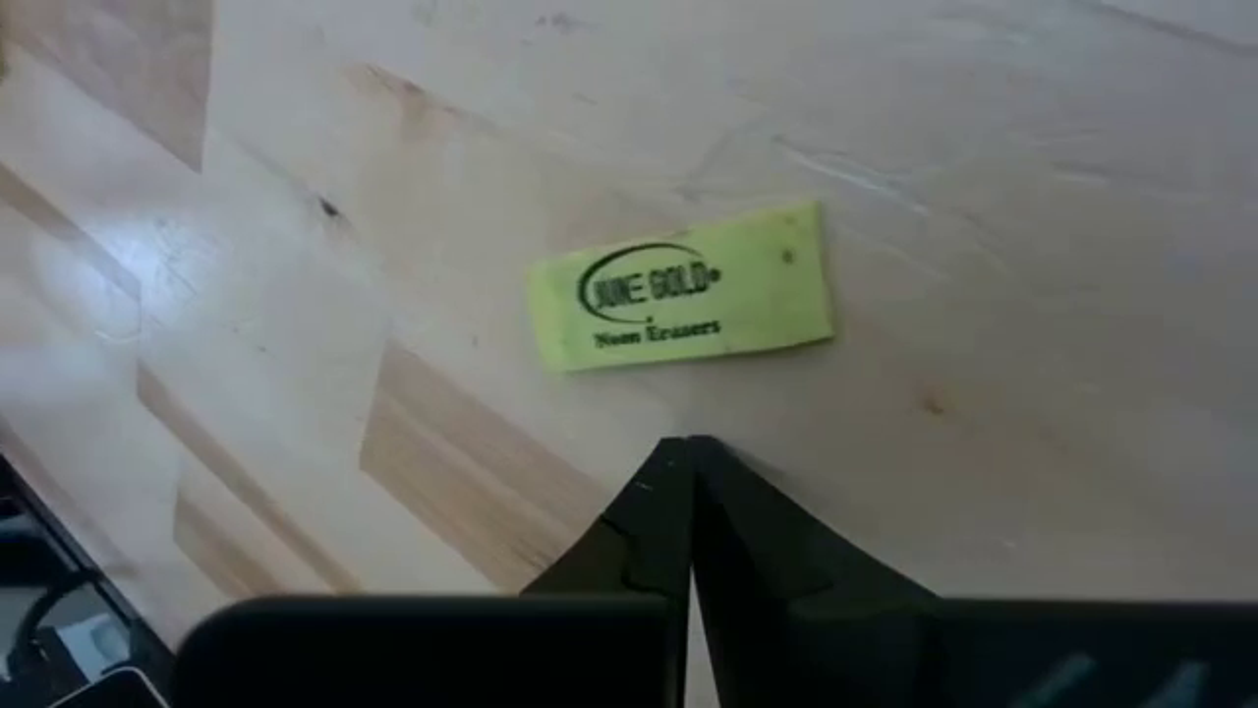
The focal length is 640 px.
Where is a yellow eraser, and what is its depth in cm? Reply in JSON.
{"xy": [710, 292], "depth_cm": 9.1}
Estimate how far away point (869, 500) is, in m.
0.087
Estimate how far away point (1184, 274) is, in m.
0.066
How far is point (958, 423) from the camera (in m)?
0.079
